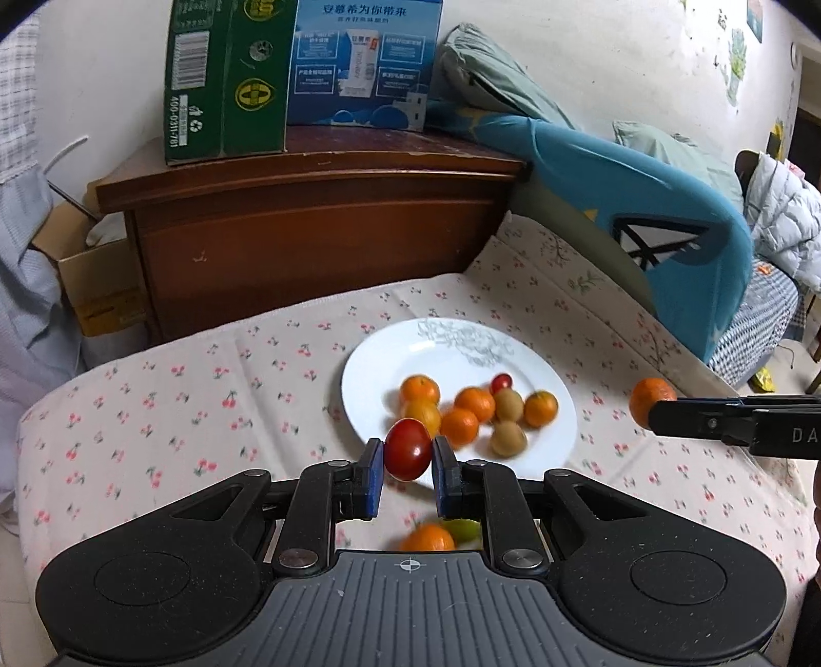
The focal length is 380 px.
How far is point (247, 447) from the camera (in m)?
0.26
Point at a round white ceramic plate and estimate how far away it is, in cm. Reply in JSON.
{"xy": [457, 353], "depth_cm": 37.3}
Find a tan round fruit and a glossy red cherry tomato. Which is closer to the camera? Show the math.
Tan round fruit: at (508, 440), depth ≈ 27.2 cm
Glossy red cherry tomato: at (409, 450), depth ≈ 13.9 cm
Depths: 13.9 < 27.2
Closer to the camera: glossy red cherry tomato
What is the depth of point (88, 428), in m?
0.23
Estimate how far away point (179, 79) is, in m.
0.21
